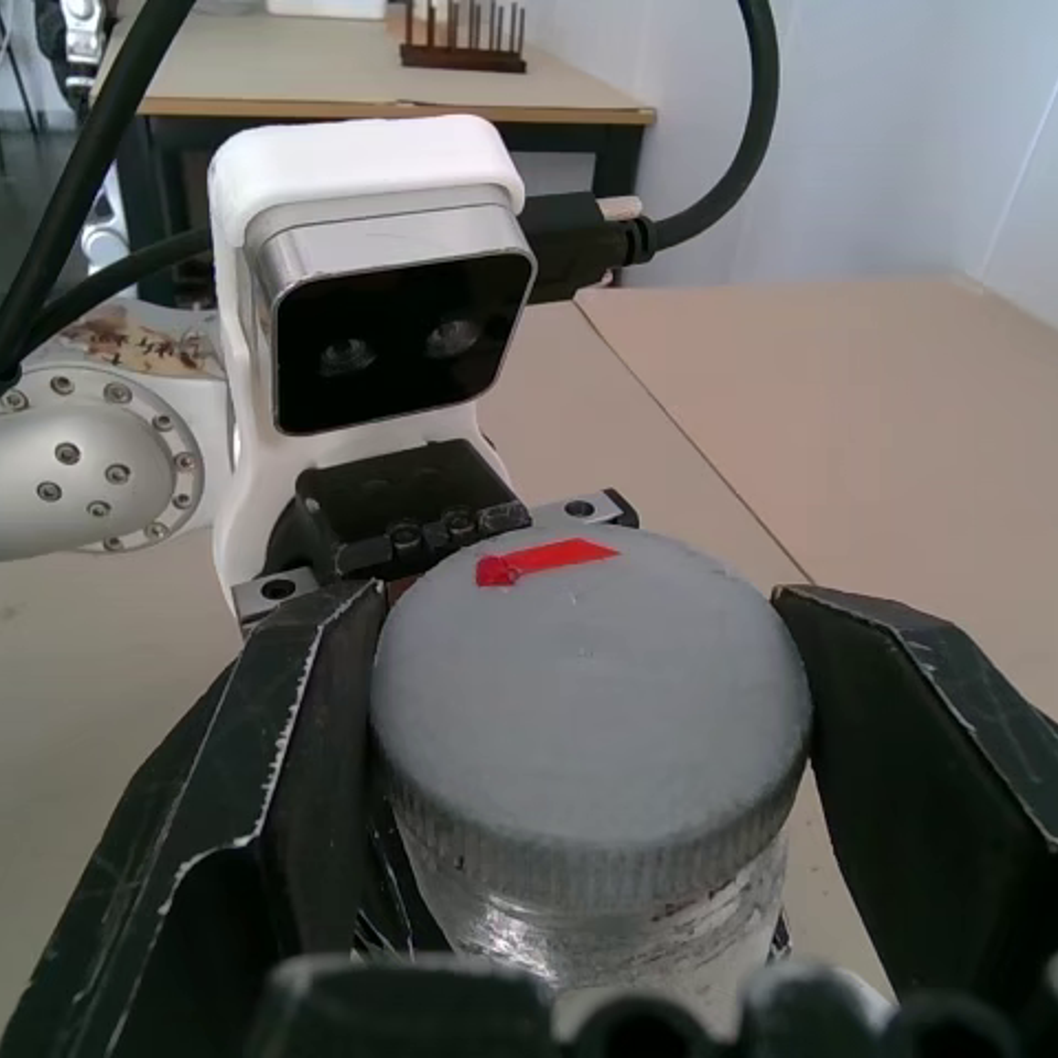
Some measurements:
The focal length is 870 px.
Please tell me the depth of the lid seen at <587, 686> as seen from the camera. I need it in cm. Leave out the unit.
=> 9.1
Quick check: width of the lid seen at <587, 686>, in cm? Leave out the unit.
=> 4.5
